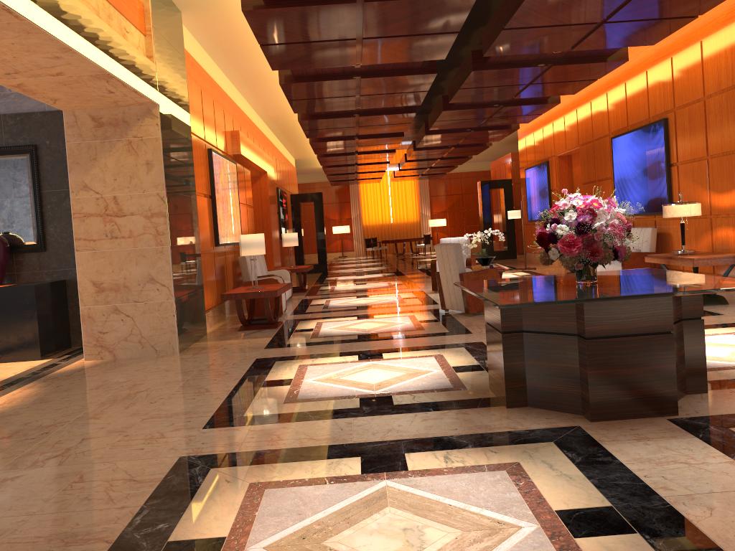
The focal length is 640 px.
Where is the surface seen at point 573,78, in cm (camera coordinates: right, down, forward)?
(312, -260, 962)

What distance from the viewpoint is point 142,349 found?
275 inches

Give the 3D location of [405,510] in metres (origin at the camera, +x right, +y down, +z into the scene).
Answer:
(0.16, 1.12, 2.73)

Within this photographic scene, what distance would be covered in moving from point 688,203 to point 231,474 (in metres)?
6.93

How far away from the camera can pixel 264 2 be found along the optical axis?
5.77 m

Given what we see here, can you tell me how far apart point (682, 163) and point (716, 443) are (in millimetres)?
7040

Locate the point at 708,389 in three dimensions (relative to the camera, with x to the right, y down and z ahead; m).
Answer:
(2.25, 0.92, 4.19)

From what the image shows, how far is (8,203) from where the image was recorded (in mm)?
7922

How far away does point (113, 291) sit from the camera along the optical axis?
6958 mm

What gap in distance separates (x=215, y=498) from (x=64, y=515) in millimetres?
685

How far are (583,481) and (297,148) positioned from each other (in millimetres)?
19595

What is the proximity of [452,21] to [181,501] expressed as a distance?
528 cm

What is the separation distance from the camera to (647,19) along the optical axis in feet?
22.9

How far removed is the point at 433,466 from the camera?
3.20 metres

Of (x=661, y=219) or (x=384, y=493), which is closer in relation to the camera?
(x=384, y=493)

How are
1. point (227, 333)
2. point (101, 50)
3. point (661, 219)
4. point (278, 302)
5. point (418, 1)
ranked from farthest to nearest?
1. point (661, 219)
2. point (278, 302)
3. point (227, 333)
4. point (418, 1)
5. point (101, 50)

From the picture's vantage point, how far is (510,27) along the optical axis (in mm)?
6856

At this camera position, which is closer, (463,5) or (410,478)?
(410,478)

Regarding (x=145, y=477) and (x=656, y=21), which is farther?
(x=656, y=21)

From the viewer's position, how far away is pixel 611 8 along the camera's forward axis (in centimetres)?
644

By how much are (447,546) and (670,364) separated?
6.61 feet

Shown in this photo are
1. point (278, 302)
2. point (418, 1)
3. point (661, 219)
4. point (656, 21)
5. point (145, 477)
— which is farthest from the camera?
point (661, 219)

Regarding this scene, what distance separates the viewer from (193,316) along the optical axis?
25.2ft
